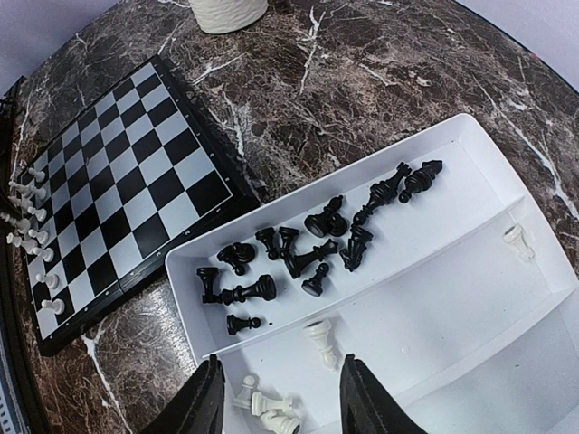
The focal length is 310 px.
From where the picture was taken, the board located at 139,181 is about 276 millimetres away.
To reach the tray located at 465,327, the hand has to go right.
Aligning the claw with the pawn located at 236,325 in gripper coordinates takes 33 millimetres left and 75 millimetres down.
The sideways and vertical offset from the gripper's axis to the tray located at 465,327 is 132 millimetres right and 65 millimetres down.
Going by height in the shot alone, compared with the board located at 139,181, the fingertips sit lower.
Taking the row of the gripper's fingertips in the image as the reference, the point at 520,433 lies below it.
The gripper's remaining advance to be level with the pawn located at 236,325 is 97 millimetres.
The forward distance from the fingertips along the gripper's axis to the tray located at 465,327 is 73 millimetres.
